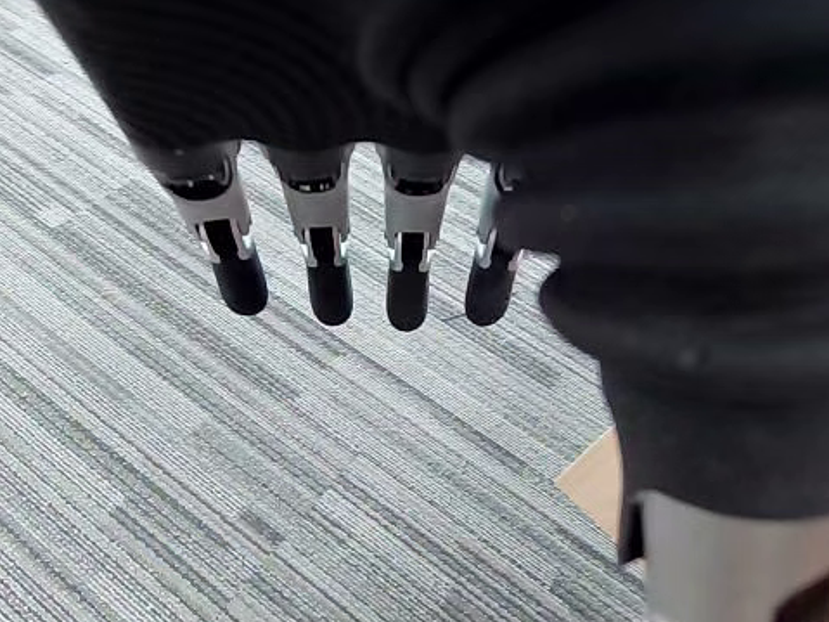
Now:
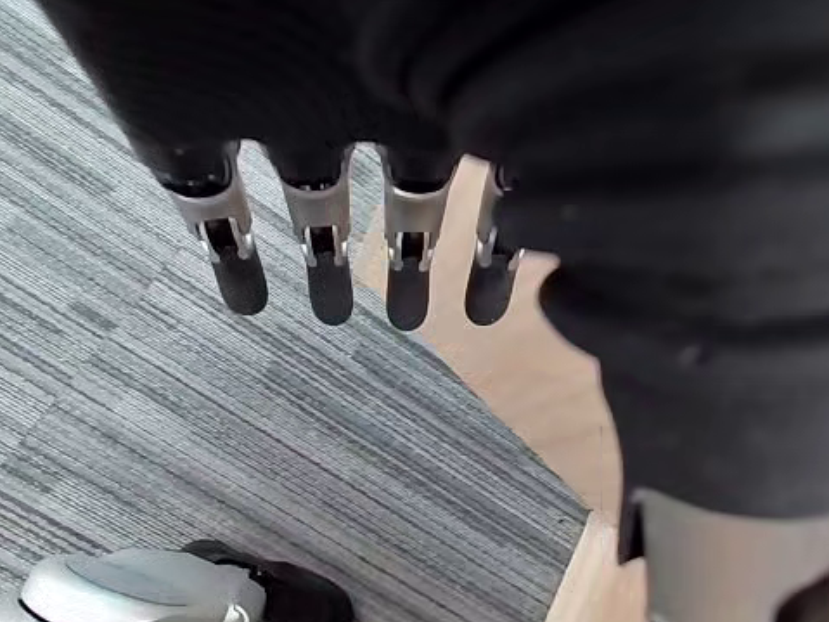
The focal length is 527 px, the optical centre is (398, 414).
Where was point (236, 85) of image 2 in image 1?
on the gripper
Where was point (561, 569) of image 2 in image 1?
out of view
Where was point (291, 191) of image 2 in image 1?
on the gripper
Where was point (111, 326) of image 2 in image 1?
[278, 540]
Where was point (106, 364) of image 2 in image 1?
[267, 586]
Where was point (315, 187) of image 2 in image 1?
on the gripper
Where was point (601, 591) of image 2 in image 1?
out of view
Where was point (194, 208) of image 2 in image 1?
on the gripper
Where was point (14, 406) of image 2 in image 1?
out of view
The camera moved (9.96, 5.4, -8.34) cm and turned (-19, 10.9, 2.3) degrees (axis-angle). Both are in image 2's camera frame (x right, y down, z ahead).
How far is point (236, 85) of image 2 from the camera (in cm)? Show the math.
In image 1: it moves with the camera, so can't triangulate
Estimated depth: about 6.2 cm
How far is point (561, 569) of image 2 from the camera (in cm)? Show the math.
In image 1: out of view, so can't triangulate
Estimated depth: about 65.5 cm
